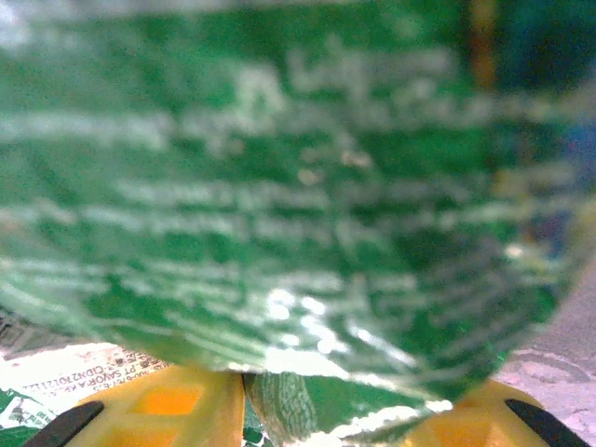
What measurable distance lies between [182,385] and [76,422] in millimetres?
18

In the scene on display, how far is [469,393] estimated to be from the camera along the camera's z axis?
0.209 feet

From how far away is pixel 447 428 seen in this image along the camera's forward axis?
0.058m

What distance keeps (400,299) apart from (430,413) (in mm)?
20

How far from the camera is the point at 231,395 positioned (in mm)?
69

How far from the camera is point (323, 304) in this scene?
54 mm

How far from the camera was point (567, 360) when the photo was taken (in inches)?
2.98

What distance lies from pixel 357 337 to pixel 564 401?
64mm

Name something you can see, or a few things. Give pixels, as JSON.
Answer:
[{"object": "green packet", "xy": [279, 186]}]

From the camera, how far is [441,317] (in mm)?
54

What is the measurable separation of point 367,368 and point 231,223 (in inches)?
1.21

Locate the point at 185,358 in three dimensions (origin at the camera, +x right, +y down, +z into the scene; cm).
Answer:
(-2.0, 2.4, 6.4)

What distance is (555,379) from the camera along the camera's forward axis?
80 millimetres

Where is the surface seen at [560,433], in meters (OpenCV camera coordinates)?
(0.039, 0.031, 0.054)

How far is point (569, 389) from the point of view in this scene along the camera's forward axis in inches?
3.17
